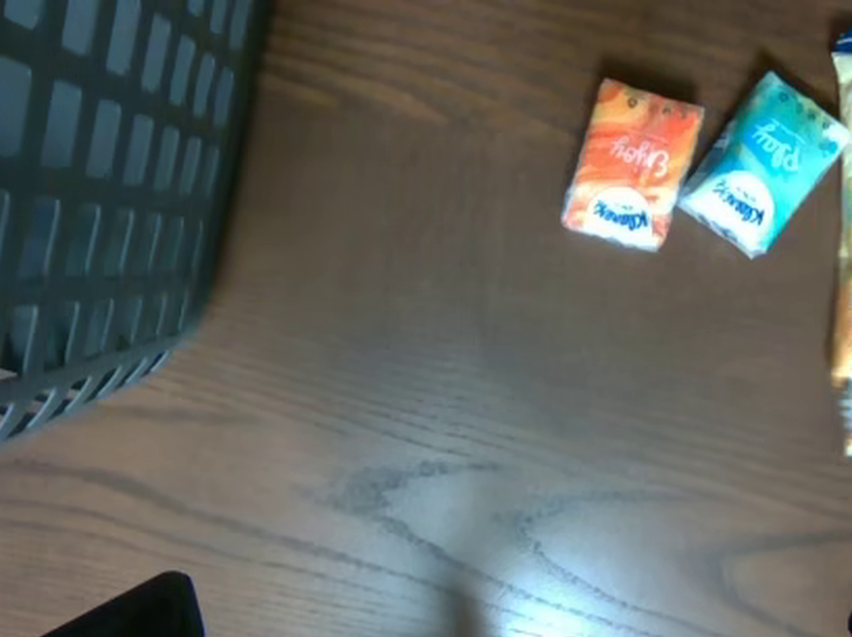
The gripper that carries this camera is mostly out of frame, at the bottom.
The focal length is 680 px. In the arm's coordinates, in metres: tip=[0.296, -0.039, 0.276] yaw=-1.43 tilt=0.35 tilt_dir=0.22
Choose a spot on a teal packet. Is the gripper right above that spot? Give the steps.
Teal packet: pixel (780, 144)
Going straight down, the gripper lands at: (532, 382)
Error right in the picture ≈ 0.118 m
Error up in the picture ≈ 0.122 m
Picture right, in the arm's axes = (cos(yaw), sin(yaw)) = (cos(-1.43), sin(-1.43)) = (0.140, -0.990)
Picture up, in the arm's axes = (-sin(yaw), cos(yaw)) = (0.990, 0.140)
Move = error right · picture right + error up · picture up = 0.118 · (0.140, -0.990) + 0.122 · (0.990, 0.140) = (0.137, -0.100) m
Target = tip + move = (0.296, -0.039) + (0.137, -0.100) = (0.433, -0.139) m
Length of the move = √(0.137² + (-0.100)²) = 0.170 m
Lined up (within 0.02 m)? 0.170 ≥ 0.02, so no
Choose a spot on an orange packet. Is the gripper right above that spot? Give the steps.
Orange packet: pixel (642, 136)
Going straight down, the gripper lands at: (532, 382)
Error right in the picture ≈ 0.052 m
Error up in the picture ≈ 0.126 m
Picture right, in the arm's axes = (cos(yaw), sin(yaw)) = (cos(-1.43), sin(-1.43)) = (0.140, -0.990)
Picture up, in the arm's axes = (-sin(yaw), cos(yaw)) = (0.990, 0.140)
Move = error right · picture right + error up · picture up = 0.052 · (0.140, -0.990) + 0.126 · (0.990, 0.140) = (0.132, -0.034) m
Target = tip + move = (0.296, -0.039) + (0.132, -0.034) = (0.428, -0.073) m
Length of the move = √(0.132² + (-0.034)²) = 0.136 m
Lined up (within 0.02 m)? 0.136 ≥ 0.02, so no
